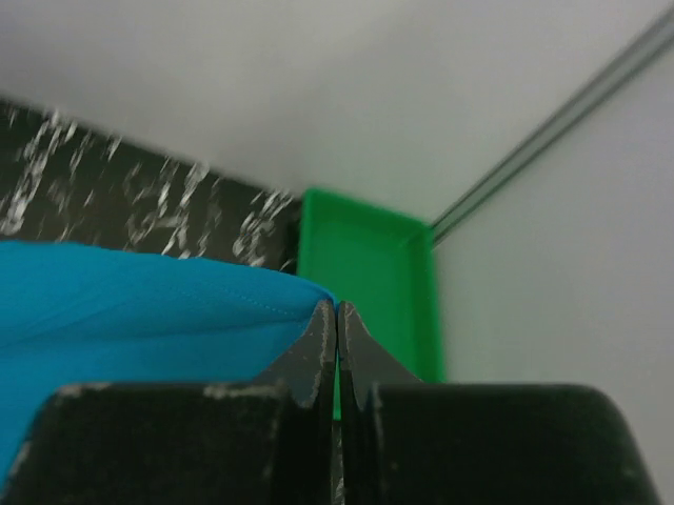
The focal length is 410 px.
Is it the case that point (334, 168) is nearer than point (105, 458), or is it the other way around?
point (105, 458)

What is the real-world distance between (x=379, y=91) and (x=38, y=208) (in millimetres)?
499

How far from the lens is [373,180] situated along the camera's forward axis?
70.5 cm

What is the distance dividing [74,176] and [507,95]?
629mm

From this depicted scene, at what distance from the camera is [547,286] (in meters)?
0.514

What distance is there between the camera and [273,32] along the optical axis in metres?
0.502

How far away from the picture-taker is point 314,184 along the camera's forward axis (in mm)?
729

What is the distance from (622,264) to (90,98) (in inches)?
29.18

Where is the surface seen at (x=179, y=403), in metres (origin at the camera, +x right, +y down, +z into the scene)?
(-0.013, 0.012, 0.033)

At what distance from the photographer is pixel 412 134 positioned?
0.616 m

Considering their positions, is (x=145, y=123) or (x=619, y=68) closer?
(x=619, y=68)

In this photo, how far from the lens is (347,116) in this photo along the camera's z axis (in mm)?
599

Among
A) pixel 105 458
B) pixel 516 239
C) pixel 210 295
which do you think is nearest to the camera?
pixel 105 458

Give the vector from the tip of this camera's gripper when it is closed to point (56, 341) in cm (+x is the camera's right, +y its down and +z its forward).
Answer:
(-10.4, 1.2, 0.3)

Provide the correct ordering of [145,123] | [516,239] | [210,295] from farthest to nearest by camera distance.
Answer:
[145,123] → [516,239] → [210,295]

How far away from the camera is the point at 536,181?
1.915 feet

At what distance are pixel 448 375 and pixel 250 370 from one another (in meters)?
0.554

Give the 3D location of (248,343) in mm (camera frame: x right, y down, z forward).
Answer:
(-35, 33, 156)

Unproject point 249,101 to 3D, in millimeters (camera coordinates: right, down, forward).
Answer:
(-133, -225, 594)

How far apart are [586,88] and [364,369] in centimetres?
57.8

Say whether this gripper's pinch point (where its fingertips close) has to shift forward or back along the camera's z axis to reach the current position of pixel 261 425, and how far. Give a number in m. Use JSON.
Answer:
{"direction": "back", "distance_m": 0.116}

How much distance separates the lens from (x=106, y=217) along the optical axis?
0.600 meters

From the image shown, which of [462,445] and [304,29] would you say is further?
[304,29]

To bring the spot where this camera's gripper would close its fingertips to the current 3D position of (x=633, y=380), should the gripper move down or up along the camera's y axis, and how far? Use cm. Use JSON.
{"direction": "down", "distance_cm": 9.8}

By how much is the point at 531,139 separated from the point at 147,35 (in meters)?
0.537

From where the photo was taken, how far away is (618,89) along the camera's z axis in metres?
0.493

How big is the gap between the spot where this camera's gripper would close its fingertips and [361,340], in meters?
0.045
